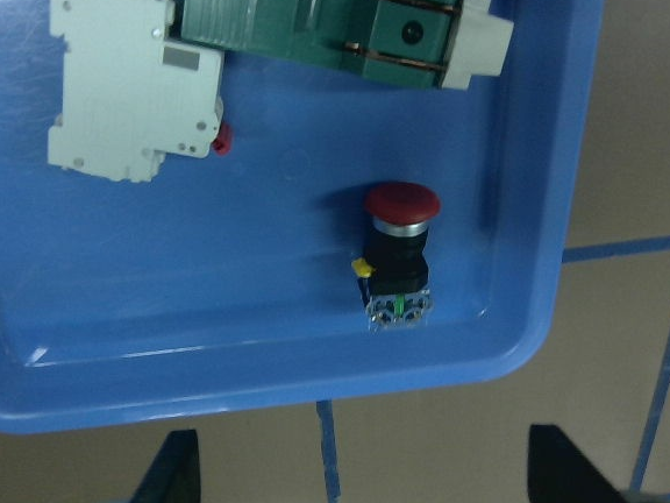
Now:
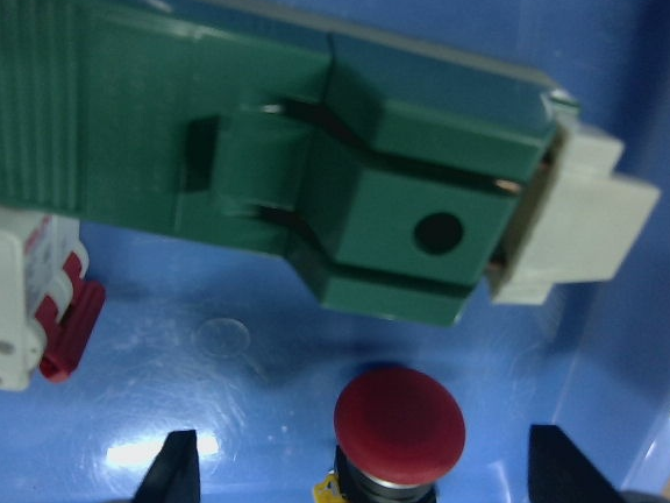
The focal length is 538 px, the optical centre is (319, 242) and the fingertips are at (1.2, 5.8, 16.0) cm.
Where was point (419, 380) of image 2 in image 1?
[409, 184]
